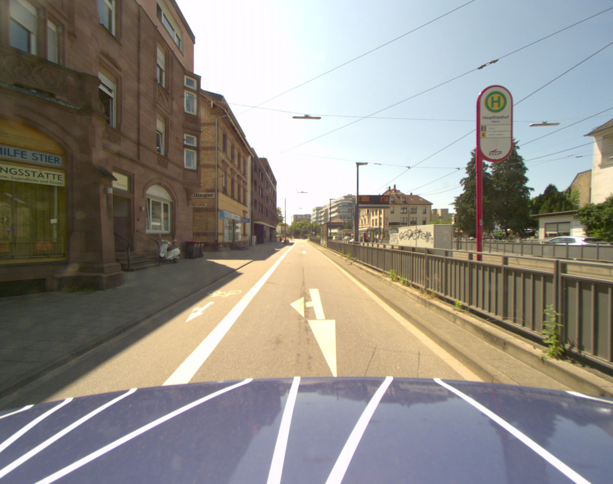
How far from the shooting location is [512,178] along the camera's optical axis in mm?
42710

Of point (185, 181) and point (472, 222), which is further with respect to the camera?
point (472, 222)

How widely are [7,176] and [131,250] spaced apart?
20.3ft

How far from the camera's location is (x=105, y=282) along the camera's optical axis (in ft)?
22.3

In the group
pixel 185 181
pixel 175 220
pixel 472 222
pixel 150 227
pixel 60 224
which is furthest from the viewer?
pixel 472 222

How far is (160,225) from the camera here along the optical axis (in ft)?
46.2

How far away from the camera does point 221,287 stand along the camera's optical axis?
28.9 feet

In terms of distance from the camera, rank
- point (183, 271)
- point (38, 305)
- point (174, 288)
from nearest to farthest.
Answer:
point (38, 305), point (174, 288), point (183, 271)

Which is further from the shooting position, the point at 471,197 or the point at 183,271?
the point at 471,197

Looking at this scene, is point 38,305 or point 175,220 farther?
point 175,220

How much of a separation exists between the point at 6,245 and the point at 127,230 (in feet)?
16.8

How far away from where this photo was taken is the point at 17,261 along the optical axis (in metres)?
6.37

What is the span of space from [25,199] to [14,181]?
627 mm

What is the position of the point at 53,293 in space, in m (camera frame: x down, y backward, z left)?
(1.21, -6.24, 5.97)

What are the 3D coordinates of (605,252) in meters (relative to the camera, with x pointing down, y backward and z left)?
(0.47, -12.80, -13.46)

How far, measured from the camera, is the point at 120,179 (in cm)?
1073

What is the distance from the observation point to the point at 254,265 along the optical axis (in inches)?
596

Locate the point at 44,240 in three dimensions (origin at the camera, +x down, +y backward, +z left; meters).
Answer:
(-0.03, -6.79, 6.75)

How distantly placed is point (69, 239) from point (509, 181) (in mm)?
52709

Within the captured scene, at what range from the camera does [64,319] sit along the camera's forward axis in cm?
503

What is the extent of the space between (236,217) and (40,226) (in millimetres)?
23349

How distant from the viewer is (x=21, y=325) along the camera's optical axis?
459 cm

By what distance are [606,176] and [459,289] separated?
29312 mm
